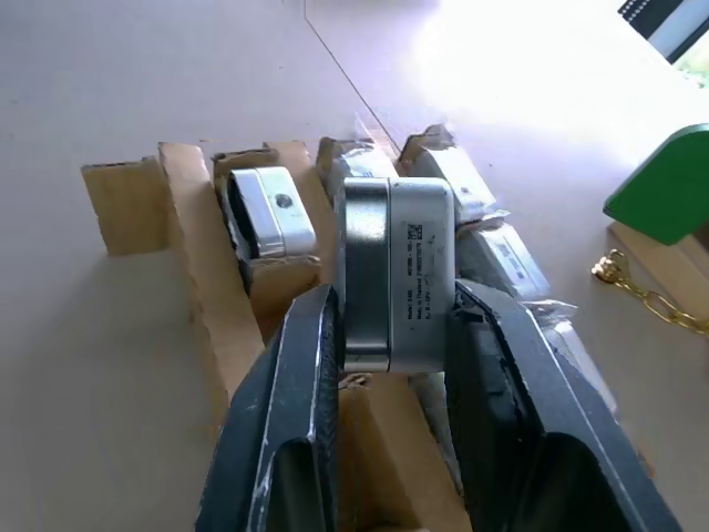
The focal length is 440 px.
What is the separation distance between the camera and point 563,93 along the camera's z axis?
1.203 ft

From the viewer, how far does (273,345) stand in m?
0.073

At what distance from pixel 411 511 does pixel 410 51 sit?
0.316 m

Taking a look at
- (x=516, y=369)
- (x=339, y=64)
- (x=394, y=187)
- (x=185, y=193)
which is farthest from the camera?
(x=339, y=64)

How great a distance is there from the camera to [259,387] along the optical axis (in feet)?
0.212

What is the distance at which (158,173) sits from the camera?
17.5 centimetres

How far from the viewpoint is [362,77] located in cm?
30.5

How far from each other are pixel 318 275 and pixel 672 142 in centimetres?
19.4

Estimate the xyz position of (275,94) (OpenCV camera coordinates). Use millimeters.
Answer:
(-46, -106, 271)

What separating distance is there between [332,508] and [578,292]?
24.2 centimetres

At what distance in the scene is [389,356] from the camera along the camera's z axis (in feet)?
0.302

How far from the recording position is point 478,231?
7.65 inches

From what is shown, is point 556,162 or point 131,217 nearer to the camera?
point 131,217

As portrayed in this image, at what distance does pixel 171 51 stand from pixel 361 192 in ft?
0.760

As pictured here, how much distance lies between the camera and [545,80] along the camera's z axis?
0.370m

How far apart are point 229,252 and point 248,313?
2.5cm

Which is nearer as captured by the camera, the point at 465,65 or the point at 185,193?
the point at 185,193

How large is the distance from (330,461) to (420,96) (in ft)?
0.962

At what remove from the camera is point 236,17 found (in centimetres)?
29.9

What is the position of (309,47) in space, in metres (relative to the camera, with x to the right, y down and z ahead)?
(-0.028, -0.153, 0.306)

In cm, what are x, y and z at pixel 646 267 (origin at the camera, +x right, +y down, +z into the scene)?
(17.7, 0.2, 25.9)

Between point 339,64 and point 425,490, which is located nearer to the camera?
point 425,490

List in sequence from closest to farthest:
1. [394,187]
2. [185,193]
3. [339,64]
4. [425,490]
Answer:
[394,187] < [425,490] < [185,193] < [339,64]
